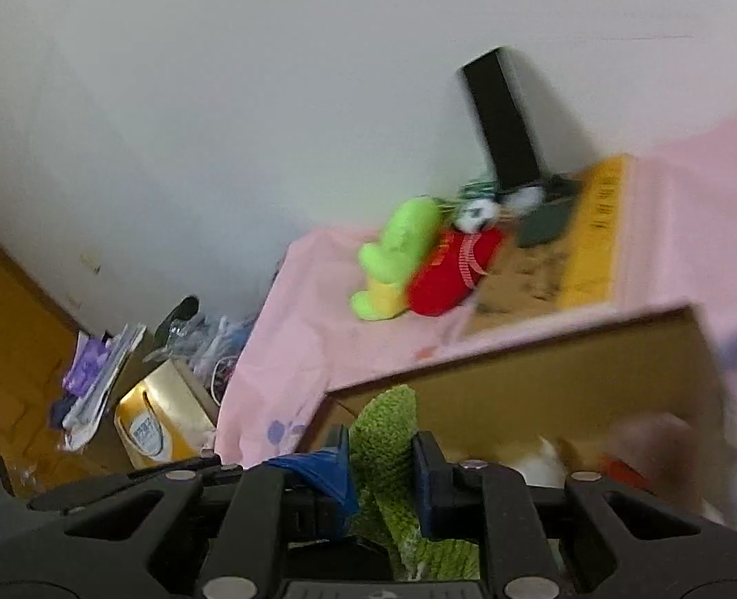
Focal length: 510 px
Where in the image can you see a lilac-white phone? no lilac-white phone in view
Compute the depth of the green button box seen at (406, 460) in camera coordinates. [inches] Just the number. green button box not found
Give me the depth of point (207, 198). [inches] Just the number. 40
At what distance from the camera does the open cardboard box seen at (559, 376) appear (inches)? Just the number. 12
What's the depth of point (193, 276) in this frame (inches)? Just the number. 51
